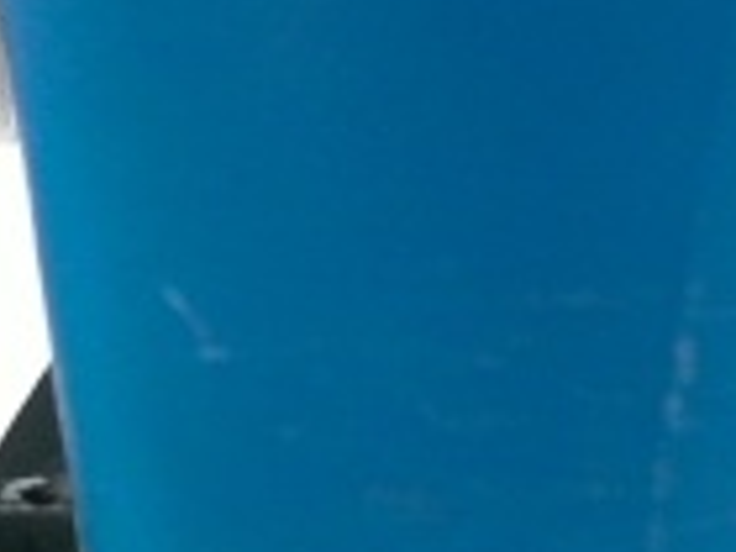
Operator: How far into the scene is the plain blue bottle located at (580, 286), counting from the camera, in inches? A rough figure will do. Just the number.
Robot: 2
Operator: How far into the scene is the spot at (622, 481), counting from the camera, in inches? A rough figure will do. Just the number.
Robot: 2
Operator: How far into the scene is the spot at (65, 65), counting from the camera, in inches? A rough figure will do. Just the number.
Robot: 2
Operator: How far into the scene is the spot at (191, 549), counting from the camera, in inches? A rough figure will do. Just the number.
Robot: 2
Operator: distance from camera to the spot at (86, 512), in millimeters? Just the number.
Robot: 60
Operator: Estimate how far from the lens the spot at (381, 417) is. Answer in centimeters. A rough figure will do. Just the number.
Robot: 5
